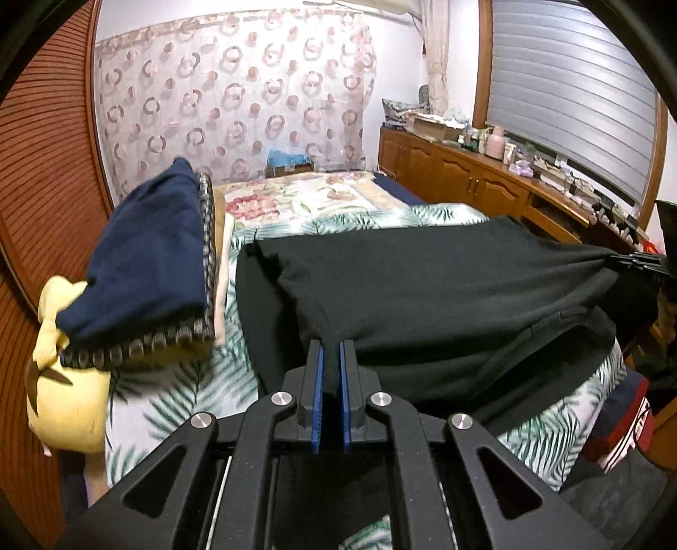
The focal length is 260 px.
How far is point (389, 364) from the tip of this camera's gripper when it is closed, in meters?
0.062

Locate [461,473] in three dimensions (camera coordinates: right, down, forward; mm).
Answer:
(32, 47, 46)

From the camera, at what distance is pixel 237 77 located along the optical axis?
132.7cm

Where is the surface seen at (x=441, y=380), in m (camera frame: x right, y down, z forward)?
(0.075, 0.066, 0.162)

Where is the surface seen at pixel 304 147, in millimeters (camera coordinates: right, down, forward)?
(-222, -1097, 1872)

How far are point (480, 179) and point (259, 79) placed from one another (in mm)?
1646

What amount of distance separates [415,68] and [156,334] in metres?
2.618

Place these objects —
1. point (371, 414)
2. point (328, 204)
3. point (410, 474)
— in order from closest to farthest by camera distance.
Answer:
1. point (410, 474)
2. point (371, 414)
3. point (328, 204)

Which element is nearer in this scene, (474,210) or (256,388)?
(256,388)

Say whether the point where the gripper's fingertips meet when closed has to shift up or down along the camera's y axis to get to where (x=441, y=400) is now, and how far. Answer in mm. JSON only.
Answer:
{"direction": "down", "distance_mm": 44}

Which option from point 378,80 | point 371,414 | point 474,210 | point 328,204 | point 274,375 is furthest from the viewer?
point 378,80

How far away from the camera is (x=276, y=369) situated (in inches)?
7.72

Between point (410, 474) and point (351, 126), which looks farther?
point (351, 126)

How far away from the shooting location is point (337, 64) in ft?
4.839

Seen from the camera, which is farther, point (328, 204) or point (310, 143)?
point (310, 143)

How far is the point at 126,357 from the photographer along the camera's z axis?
0.513ft

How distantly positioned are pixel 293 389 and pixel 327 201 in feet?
3.622

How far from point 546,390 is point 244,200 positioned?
4.078ft

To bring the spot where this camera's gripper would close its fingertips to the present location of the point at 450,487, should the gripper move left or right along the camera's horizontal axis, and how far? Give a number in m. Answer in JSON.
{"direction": "right", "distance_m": 0.032}

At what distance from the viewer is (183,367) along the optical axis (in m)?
0.203

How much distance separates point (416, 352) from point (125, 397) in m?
0.256

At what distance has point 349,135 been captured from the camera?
190.2 cm

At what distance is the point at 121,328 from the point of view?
0.505 ft

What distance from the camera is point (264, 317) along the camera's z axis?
0.240 metres

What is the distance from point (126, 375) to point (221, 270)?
0.162 m

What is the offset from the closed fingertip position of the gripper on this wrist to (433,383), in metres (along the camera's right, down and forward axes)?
(0.069, 0.033, 0.031)

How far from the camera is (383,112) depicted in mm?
1889
